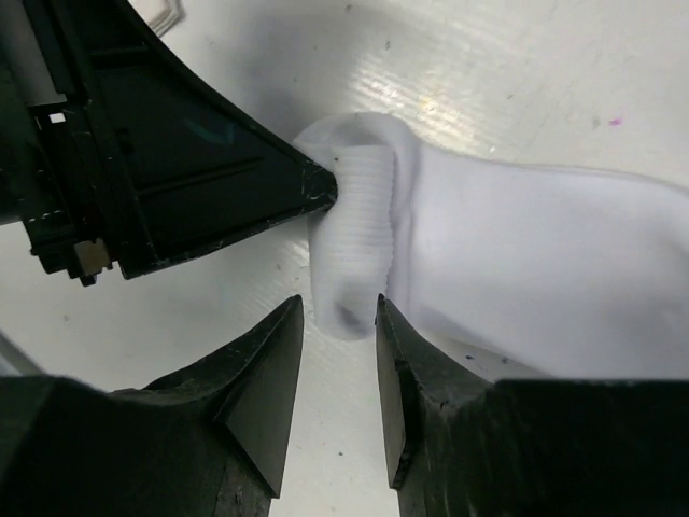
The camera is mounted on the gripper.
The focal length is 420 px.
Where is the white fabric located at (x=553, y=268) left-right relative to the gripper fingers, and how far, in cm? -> right by 9 centimeters
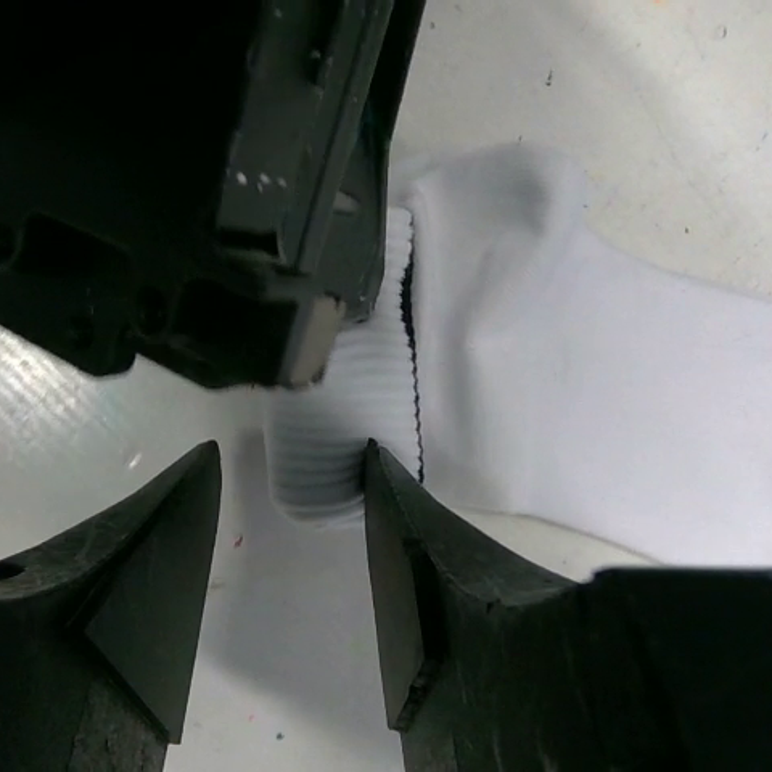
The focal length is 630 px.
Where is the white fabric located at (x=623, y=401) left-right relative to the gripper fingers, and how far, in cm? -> right by 9 centimeters
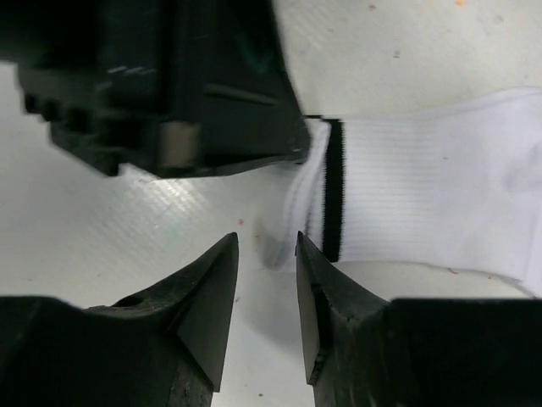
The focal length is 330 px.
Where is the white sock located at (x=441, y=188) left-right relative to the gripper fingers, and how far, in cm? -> right by 9 centimeters
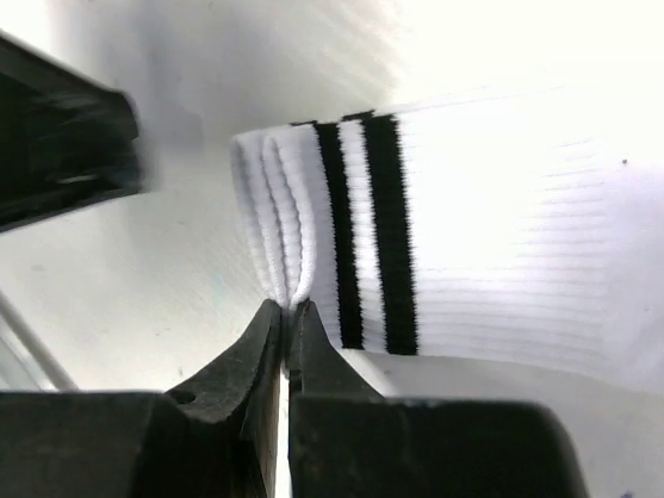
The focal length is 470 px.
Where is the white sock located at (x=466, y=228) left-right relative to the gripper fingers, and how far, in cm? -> right by 5 centimeters
